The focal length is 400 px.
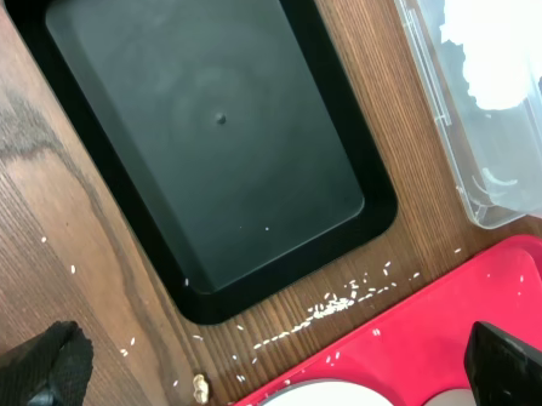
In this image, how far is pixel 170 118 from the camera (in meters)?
0.305

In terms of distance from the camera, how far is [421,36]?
334 mm

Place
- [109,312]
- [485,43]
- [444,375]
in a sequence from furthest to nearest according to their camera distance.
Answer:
1. [444,375]
2. [109,312]
3. [485,43]

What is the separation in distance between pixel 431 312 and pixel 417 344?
34 millimetres

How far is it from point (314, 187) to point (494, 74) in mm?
161

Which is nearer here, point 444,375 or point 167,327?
point 167,327

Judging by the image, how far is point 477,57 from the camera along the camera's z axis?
0.304 m

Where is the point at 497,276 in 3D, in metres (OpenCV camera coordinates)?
(0.224, 0.073, 0.381)

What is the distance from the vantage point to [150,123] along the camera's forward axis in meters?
0.303

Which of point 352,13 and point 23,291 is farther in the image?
point 352,13

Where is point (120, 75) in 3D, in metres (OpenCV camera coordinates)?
(-0.112, -0.095, 0.295)

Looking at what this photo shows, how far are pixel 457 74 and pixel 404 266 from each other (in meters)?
0.174

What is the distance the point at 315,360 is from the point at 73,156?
0.265 metres

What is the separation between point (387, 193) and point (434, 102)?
91 millimetres

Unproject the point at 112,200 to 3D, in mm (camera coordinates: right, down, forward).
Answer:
(-122, -2, 306)

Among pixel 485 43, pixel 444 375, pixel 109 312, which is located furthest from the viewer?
pixel 444 375

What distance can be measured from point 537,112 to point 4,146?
372 millimetres

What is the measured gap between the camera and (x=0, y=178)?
290 millimetres

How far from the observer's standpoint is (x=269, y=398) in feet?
1.133

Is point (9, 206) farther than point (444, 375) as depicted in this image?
No

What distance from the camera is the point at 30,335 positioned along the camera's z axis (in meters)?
0.307

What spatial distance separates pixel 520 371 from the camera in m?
0.072

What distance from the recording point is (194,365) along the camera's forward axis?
0.335 meters
